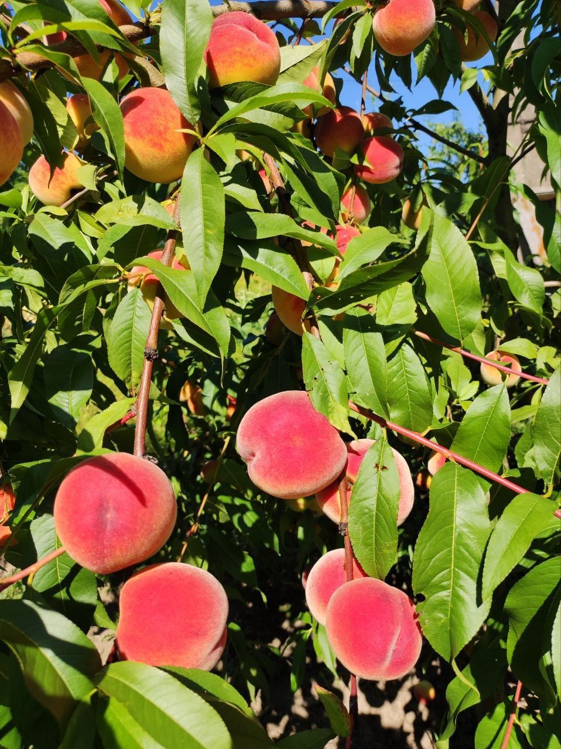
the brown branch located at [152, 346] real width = 0.7 cm
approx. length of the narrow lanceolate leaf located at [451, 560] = 11.9 cm
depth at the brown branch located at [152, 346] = 48.4 cm
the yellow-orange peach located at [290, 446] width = 7.4 cm
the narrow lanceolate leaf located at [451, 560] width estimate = 4.0 cm
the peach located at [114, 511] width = 7.1 cm
